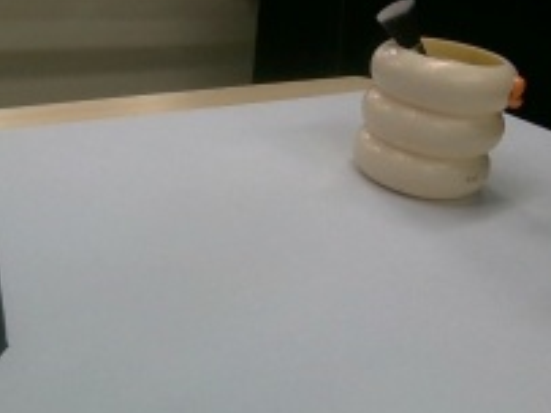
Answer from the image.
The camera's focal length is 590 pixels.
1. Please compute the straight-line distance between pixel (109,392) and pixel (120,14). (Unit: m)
~1.572 m
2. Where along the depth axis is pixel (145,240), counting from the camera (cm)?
~33.0 cm
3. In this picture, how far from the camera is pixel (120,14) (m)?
~1.627 m
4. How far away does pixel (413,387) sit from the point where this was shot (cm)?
~26.4 cm
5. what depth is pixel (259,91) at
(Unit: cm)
~67.7 cm
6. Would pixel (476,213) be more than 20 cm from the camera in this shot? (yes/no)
yes
